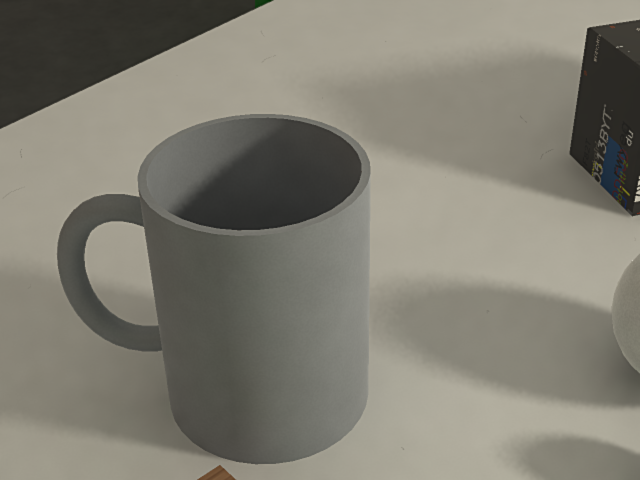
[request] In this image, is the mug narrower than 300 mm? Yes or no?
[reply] Yes.
